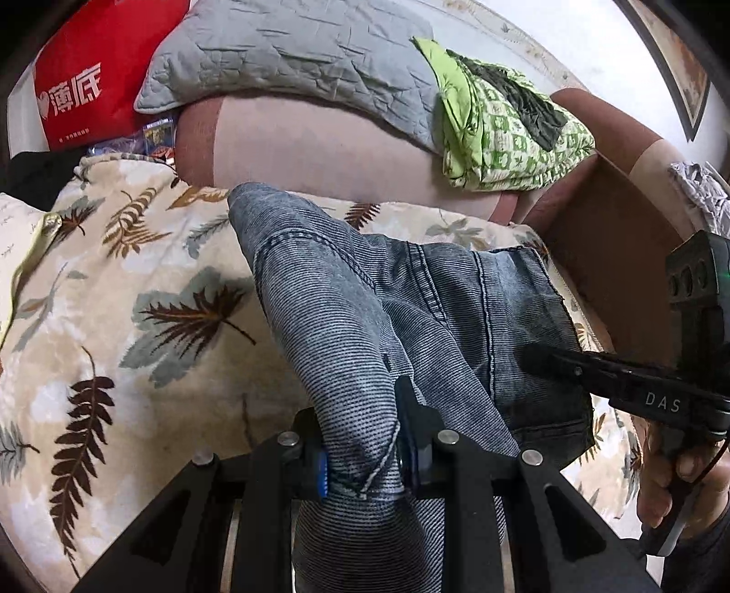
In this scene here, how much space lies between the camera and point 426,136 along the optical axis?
1.471ft

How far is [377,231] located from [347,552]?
42.9 centimetres

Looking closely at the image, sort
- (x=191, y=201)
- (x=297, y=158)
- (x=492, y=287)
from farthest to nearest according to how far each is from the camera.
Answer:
(x=297, y=158)
(x=191, y=201)
(x=492, y=287)

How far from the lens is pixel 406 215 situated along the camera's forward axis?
0.50 metres

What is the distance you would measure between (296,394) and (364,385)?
16.6 cm

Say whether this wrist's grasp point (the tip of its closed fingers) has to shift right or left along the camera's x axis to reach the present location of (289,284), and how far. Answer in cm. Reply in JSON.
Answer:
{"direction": "left", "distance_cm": 2.9}

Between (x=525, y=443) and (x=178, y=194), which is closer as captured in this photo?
(x=525, y=443)

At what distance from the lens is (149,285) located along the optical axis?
0.25 meters

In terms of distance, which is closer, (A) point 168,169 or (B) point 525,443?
(B) point 525,443

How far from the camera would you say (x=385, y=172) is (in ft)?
1.61

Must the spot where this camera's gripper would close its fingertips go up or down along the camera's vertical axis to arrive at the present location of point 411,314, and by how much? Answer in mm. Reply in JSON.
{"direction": "up", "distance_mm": 34}

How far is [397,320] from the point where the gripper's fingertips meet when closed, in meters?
0.04

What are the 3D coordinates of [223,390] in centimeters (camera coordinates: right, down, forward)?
(-12.0, 6.6, 21.3)

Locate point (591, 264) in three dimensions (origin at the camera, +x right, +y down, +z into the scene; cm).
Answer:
(61.2, -13.0, 56.0)

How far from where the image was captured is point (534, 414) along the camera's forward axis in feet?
0.47

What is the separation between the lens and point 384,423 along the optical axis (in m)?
0.08

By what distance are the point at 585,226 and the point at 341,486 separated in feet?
2.81

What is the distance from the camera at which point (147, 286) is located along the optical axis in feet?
0.81

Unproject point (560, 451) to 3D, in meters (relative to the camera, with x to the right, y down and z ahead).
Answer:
(0.128, 0.090, 0.132)

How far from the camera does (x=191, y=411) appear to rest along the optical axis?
19.2cm

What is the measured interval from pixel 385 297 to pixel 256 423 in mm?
153

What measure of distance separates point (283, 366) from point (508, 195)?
0.65 metres

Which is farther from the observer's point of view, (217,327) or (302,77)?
(302,77)

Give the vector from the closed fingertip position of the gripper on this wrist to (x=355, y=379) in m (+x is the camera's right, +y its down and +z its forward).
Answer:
(-0.002, -0.014, -0.042)

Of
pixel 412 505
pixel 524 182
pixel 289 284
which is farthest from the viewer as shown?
pixel 524 182

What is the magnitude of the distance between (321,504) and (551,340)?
0.517 ft

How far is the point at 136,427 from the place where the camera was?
0.16m
